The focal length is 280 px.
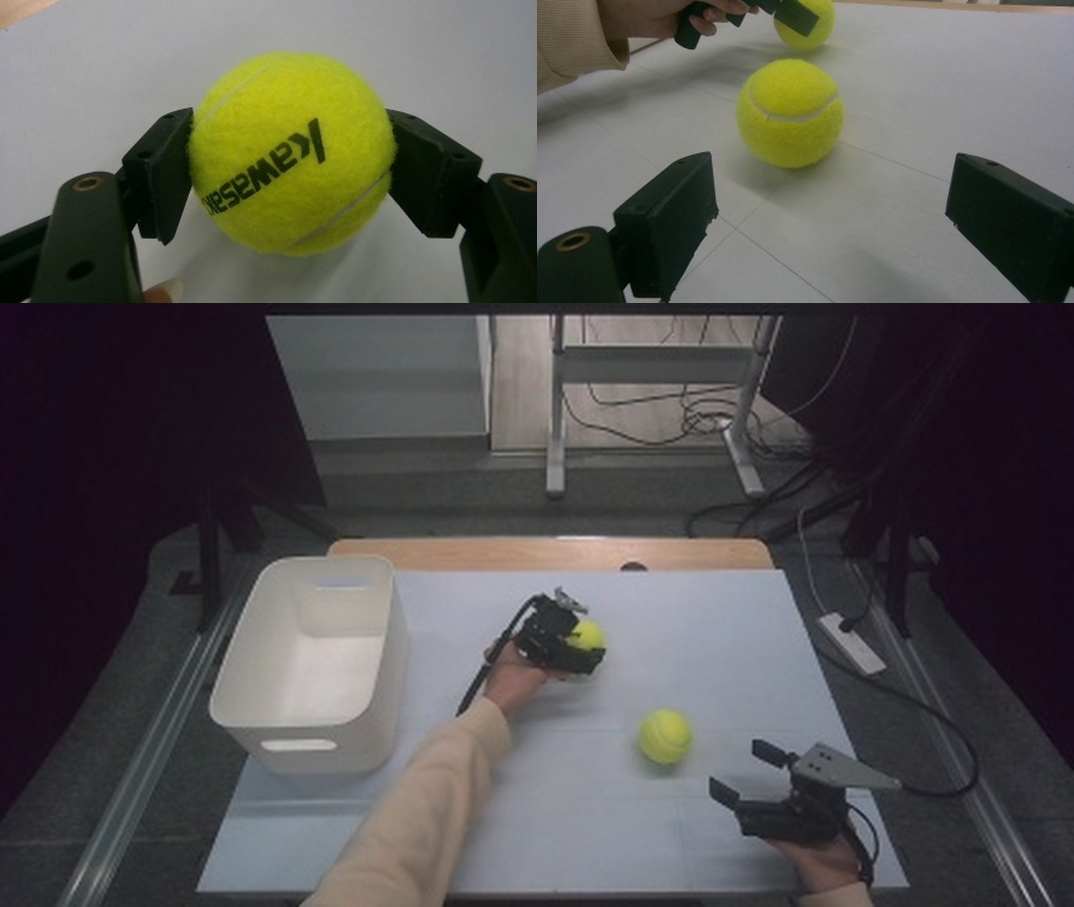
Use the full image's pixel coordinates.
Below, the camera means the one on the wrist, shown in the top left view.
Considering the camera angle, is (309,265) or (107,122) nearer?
(309,265)

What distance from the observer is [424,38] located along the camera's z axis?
0.574ft

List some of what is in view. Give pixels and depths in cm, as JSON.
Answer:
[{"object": "yellow tennis ball", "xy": [288, 154], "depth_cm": 7.8}]

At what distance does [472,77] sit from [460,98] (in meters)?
0.020

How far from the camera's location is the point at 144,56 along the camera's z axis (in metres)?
0.157

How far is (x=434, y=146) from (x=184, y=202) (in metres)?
0.082

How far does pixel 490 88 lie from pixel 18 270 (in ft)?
0.729

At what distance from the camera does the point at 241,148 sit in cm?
8.1

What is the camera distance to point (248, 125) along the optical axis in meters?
0.079

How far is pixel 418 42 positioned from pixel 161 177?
175 millimetres

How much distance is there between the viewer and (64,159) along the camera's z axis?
0.129m

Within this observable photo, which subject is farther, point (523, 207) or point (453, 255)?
point (453, 255)

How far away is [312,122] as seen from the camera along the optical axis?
7.7cm

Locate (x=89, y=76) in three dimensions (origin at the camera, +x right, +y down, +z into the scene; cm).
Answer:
(-9.8, -4.1, 14.9)

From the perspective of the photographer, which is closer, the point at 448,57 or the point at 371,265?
the point at 371,265

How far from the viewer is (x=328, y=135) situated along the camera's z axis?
0.254 ft

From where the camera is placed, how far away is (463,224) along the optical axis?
0.079 meters

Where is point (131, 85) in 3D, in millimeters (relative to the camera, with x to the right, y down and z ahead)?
(-74, -36, 148)
